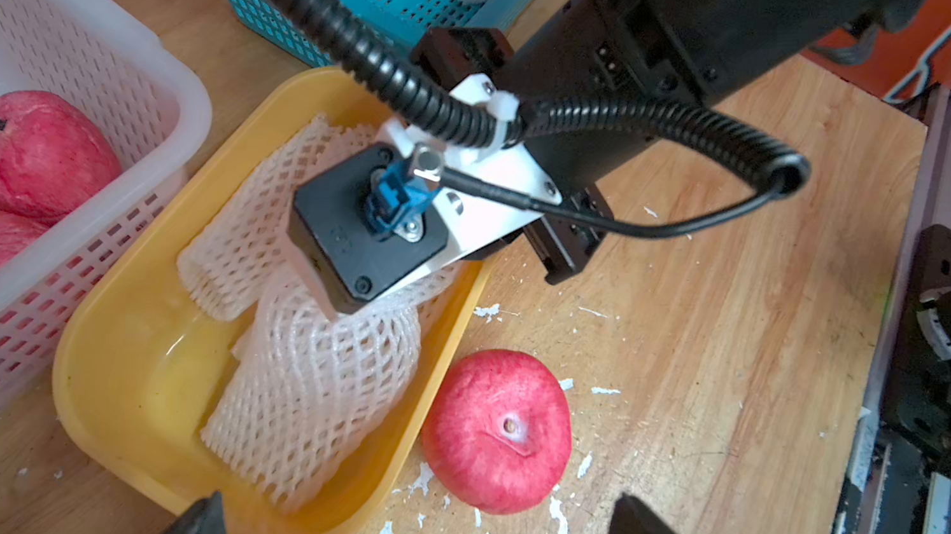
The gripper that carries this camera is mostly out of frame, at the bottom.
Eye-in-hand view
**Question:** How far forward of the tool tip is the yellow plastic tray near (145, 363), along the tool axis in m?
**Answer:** 0.129

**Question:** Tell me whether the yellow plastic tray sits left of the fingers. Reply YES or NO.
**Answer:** YES

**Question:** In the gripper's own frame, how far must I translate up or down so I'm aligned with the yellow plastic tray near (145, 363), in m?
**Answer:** down 0.060

